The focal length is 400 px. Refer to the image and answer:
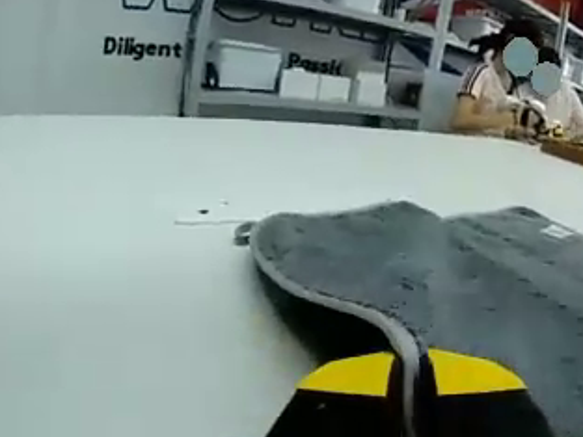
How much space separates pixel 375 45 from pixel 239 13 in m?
1.12

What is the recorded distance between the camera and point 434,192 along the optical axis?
0.53 metres

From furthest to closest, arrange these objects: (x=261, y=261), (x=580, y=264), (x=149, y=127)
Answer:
(x=149, y=127), (x=580, y=264), (x=261, y=261)

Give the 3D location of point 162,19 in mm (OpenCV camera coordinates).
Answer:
(-907, -1211, 2219)

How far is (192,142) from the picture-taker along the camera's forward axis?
0.67 meters

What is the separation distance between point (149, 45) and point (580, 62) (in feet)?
12.88

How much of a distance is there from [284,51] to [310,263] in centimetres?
260.8

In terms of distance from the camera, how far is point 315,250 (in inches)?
11.86

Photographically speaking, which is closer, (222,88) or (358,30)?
(222,88)

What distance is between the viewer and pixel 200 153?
0.60m

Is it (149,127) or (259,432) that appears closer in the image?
(259,432)

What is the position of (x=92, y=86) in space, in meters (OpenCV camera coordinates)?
(-1.334, -0.768, 2.199)

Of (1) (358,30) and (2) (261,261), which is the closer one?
(2) (261,261)

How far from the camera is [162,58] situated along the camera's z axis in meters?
2.32

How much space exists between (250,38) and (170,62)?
572mm

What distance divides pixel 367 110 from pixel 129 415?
2463 mm

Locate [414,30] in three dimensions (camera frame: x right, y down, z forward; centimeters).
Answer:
(72.9, -119.2, 219.4)

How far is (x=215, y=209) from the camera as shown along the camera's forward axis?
1.310ft

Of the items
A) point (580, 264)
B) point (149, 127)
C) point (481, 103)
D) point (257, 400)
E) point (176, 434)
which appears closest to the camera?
point (176, 434)

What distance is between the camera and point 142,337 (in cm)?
20.9

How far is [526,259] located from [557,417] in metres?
0.20

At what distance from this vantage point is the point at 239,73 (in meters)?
2.18

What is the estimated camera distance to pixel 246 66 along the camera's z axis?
217.4cm
